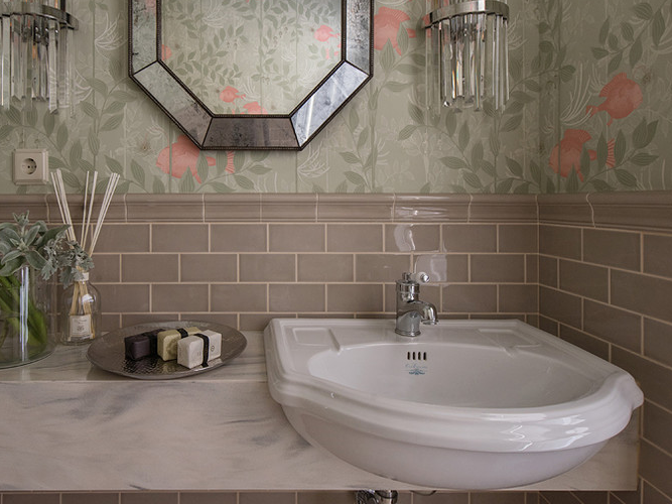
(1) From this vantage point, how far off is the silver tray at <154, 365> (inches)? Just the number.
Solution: 35.4
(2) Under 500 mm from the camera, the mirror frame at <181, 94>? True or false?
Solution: false
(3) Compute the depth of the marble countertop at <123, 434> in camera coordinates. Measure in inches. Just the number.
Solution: 33.8
